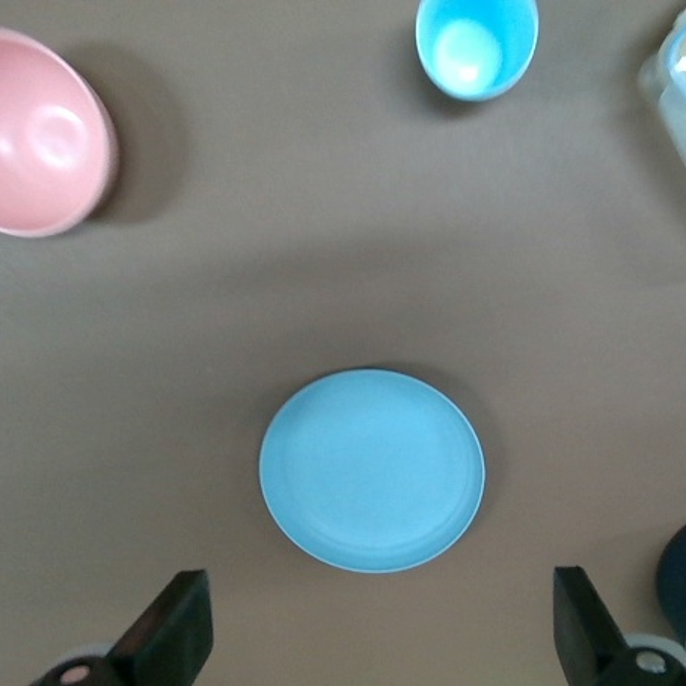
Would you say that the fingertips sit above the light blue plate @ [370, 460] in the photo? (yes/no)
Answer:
No.
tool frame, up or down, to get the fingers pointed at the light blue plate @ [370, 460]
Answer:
Move the gripper down.
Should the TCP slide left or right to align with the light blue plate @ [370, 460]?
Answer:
Left, judging by the image.
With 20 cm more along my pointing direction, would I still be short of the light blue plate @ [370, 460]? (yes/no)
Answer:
yes
